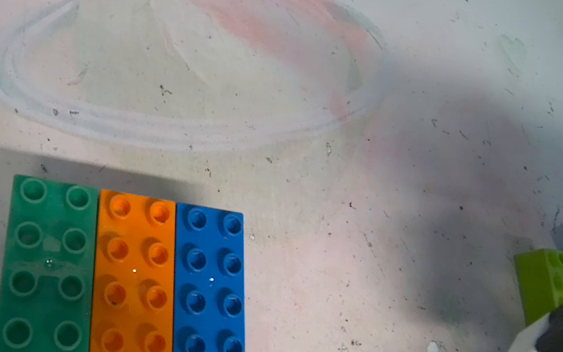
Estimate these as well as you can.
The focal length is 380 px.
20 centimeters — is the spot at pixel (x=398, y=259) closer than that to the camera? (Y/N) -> N
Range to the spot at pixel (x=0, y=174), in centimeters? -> 15.3
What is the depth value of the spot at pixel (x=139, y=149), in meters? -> 0.198
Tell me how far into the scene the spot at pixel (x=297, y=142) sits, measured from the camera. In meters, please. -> 0.261
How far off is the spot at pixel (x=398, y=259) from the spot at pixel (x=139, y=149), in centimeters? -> 17.7
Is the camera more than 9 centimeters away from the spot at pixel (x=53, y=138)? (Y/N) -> Y
